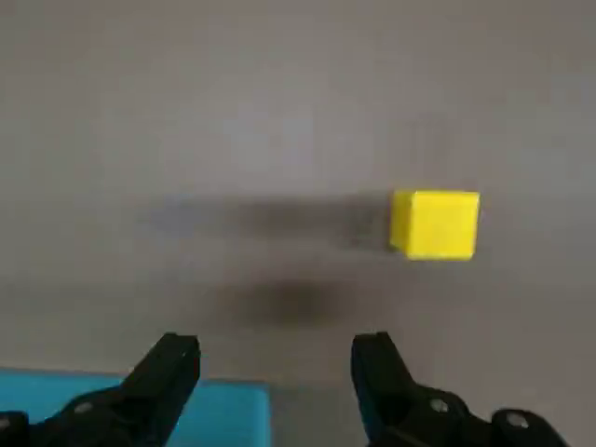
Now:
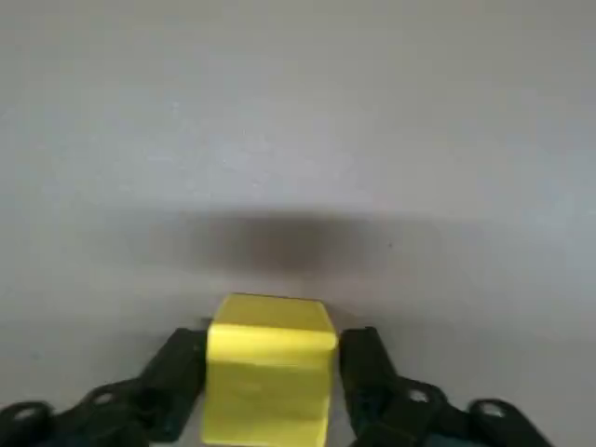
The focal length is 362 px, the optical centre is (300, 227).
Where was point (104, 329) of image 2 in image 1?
[331, 206]
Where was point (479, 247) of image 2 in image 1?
[549, 148]
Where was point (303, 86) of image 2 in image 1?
[444, 54]
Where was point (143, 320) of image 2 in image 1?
[353, 201]
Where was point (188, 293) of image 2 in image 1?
[378, 183]
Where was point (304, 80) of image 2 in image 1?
[445, 50]
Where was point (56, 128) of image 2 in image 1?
[301, 88]
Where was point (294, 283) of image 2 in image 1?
[439, 175]
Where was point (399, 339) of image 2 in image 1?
[500, 207]
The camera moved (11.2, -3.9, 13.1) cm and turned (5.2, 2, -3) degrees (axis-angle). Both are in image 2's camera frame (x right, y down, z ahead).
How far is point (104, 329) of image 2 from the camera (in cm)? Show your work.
In image 1: (331, 206)
Lens distortion: small
Corrected for the turn = (331, 206) rotated by (-5.2, -2, 3) degrees = (318, 240)
Disparity in x = 318 - 104 = 214 px
Pixels from centre = 318 - 300 = 18 px
Depth = (focal length * move right - pixels from centre * move ahead) / disparity = (362 * 11.2 - 18 * 13.1) / 214 = (4054.4 - 235.8) / 214 = 3818.6 / 214 = 17.8 cm
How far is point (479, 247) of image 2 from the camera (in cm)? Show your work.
In image 1: (549, 148)
Lens distortion: small
Corrected for the turn = (549, 148) rotated by (-5.2, -2, 3) degrees = (530, 195)
Disparity in y = 195 - 247 = -52 px
Pixels from centre = 195 - 227 = -32 px
Depth = (focal length * move down - pixels from centre * move ahead) / disparity = (362 * (-3.9) - (-32) * 13.1) / (-52) = (-1411.8 - (-419.2)) / (-52) = -992.6 / (-52) = 19.1 cm
